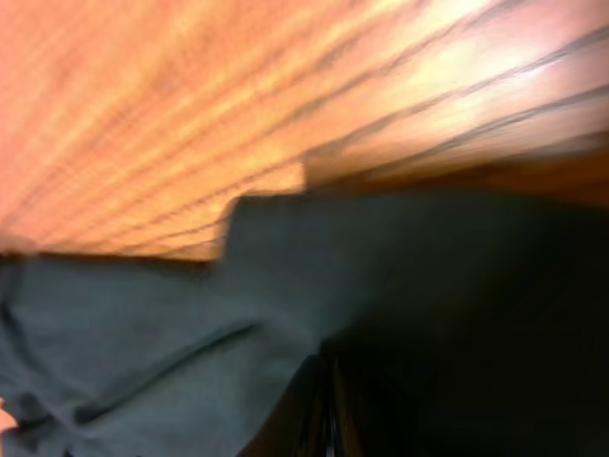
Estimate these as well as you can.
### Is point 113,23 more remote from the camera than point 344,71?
yes

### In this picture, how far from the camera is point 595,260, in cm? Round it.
around 8 cm

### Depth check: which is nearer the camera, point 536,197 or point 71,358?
point 536,197

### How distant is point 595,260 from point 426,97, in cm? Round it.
around 5 cm

